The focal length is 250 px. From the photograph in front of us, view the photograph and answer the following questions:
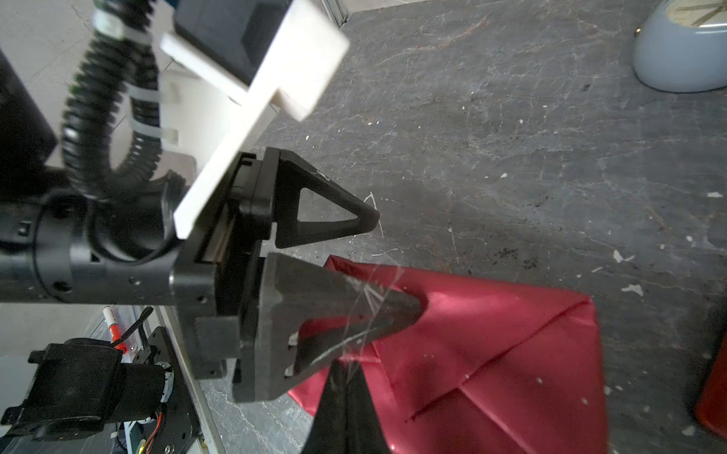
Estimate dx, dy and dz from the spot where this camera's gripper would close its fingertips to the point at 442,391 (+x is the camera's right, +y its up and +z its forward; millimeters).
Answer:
(39, -12, 8)

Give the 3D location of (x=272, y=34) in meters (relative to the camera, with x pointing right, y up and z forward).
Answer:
(-0.022, 0.053, 0.075)

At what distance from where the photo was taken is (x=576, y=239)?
8.59 inches

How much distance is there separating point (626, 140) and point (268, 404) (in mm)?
436

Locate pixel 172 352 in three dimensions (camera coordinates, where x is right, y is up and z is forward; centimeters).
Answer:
(-26.9, -17.9, 38.9)

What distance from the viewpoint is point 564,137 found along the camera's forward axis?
258 mm

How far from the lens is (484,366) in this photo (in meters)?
0.102

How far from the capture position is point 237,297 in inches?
3.82

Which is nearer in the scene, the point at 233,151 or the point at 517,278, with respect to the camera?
the point at 233,151

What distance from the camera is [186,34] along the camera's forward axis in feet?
0.238

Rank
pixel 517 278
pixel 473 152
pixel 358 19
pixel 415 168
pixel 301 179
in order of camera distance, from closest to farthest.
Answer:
pixel 301 179
pixel 517 278
pixel 473 152
pixel 415 168
pixel 358 19

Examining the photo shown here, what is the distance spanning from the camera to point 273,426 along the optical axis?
27.3 centimetres

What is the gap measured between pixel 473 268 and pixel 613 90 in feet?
0.721

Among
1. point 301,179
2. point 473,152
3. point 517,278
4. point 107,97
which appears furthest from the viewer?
point 473,152

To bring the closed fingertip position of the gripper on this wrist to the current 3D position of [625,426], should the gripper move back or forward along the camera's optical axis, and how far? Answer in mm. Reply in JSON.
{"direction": "forward", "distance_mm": 71}

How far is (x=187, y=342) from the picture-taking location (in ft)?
0.325

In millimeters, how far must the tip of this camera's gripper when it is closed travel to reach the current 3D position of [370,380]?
31

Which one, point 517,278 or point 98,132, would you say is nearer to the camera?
point 98,132

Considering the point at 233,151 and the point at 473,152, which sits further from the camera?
the point at 473,152

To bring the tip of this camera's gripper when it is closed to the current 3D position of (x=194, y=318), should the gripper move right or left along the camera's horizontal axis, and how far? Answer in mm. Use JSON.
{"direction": "left", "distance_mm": 55}

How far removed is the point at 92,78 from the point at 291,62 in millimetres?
54

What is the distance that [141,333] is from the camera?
436 mm

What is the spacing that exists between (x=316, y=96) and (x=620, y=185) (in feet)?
0.919

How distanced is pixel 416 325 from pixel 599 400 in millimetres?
66

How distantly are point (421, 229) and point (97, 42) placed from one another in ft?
0.891

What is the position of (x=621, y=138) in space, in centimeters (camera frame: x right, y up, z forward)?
(25.2, 7.7, 23.4)

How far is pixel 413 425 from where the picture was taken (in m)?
0.102
